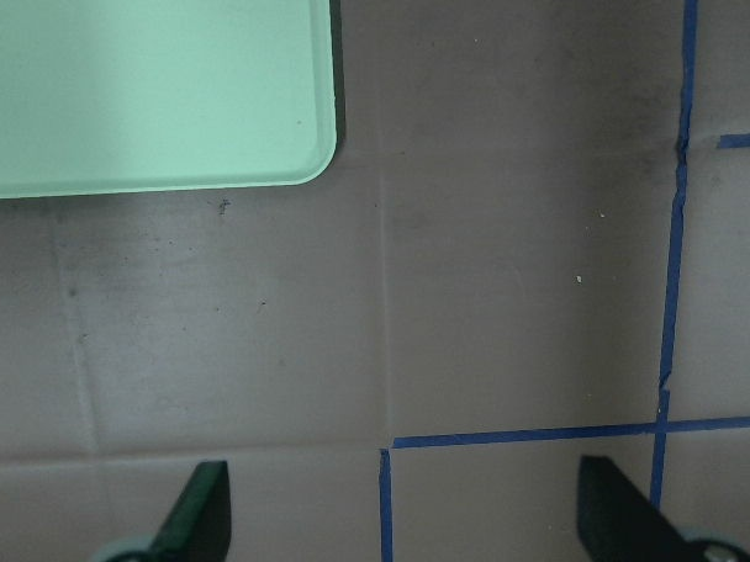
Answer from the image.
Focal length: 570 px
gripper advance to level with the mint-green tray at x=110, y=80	26.6 centimeters
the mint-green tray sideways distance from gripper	left: 19.2 centimeters
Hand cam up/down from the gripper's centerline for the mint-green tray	up
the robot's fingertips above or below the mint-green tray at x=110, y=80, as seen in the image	below
